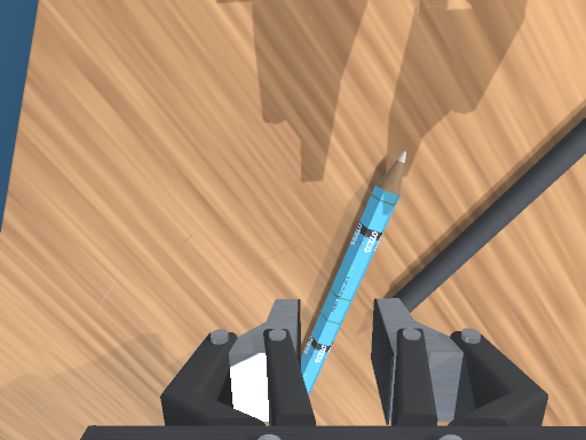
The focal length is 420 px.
Prompt: Work out how the tool tip must move in its own frame to touch the pen at (x=496, y=217). [mm] Return JSON. Positive means right and up and forward.
Response: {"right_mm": 61, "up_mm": 26, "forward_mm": 35}

Prompt: What's the horizontal offset of the pencil at (x=351, y=270) from the tool tip in this view (mm)? Return JSON. Count right as positive.
Response: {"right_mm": 8}

Prompt: Approach-axis distance from fingertips to the pencil at (x=351, y=270), please. [mm] Return JSON.
Response: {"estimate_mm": 32}

Prompt: The surface at (x=418, y=245): how far in front of the fingers, along the direction the hand points (mm)? Return JSON.
Response: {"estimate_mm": 43}

Prompt: Are the gripper fingertips closer than 150 mm to the surface at (x=506, y=170)? Return JSON.
Response: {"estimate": true}

